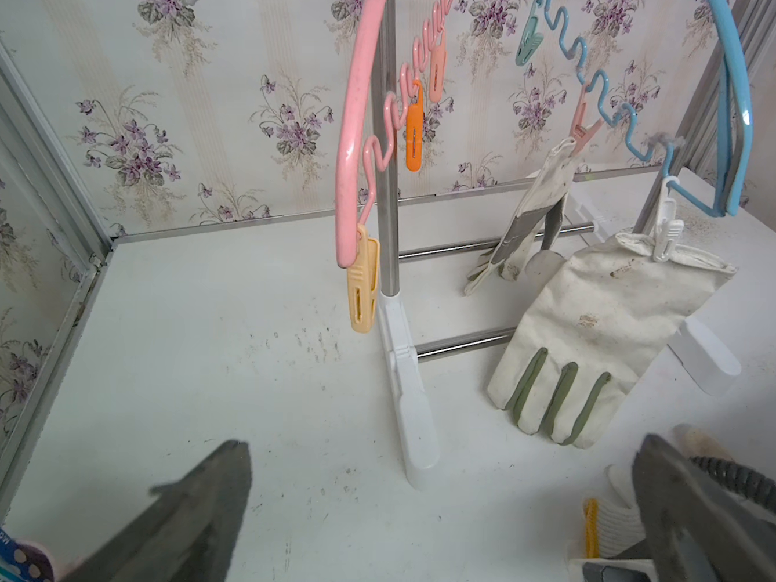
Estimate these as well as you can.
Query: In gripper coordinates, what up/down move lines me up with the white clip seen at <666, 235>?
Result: down: 2.5 inches
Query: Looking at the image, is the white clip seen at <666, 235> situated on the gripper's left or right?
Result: right
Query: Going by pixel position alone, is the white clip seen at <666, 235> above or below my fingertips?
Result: above
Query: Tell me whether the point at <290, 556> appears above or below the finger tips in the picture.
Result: below
